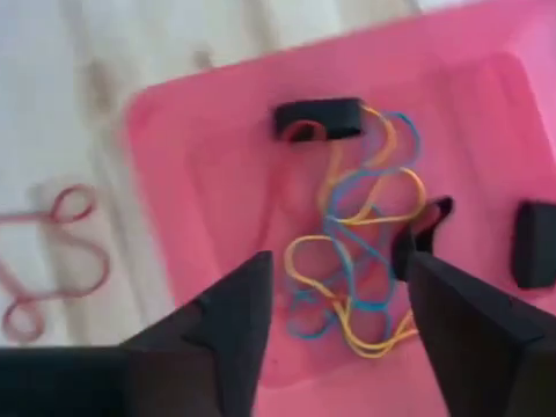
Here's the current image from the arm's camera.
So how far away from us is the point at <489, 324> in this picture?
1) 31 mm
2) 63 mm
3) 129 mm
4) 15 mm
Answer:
2
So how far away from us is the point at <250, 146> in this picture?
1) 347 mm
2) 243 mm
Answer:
2
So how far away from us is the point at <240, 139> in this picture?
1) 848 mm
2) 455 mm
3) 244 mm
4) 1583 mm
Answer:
3
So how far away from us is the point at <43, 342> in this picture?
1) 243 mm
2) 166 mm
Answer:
1
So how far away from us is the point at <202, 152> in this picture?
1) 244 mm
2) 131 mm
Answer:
1
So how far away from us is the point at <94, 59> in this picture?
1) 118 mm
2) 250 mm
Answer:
2
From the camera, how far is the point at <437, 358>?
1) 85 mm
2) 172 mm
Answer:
1
